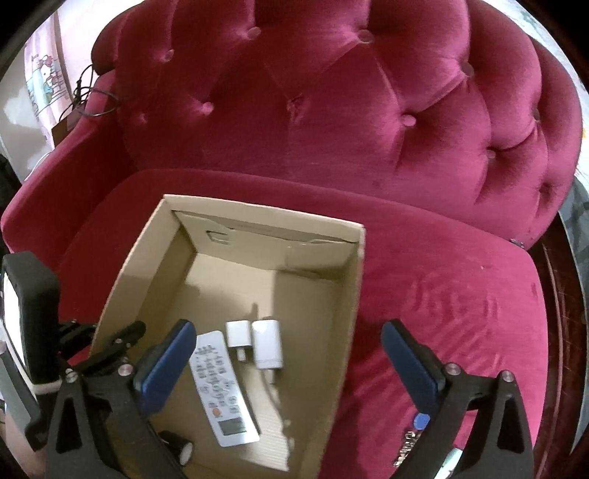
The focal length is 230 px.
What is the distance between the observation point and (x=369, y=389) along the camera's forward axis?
0.221 m

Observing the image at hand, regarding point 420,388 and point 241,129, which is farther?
point 241,129

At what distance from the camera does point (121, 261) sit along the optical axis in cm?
31.5

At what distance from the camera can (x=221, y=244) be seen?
0.921 feet

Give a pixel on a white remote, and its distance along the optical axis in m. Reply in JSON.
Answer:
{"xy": [221, 391], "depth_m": 0.203}

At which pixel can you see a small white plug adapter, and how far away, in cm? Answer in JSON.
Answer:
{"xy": [237, 334], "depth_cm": 23.1}

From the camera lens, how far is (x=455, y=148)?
27.2 centimetres

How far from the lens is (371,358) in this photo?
0.240 meters

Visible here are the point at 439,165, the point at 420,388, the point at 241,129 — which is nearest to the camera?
the point at 420,388

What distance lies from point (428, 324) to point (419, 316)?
0.059 feet

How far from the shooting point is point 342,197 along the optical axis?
385mm

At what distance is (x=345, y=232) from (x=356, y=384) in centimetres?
17.4

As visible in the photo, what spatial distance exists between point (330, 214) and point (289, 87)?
8.57 inches

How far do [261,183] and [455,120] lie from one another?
370mm

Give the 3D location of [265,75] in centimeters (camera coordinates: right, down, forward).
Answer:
(-3.9, -28.4, 27.6)

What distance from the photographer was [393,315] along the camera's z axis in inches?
10.41

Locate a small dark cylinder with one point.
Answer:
(180, 446)

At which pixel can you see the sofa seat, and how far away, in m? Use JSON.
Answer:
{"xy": [460, 295], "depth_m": 0.268}

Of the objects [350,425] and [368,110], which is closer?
[350,425]

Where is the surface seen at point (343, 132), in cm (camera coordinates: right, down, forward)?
(8.3, -19.4, 31.8)

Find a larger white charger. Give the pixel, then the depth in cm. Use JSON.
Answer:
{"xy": [268, 345], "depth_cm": 21.1}

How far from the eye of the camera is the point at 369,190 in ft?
1.258

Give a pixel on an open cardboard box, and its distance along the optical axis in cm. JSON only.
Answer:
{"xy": [353, 280], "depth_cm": 17.6}
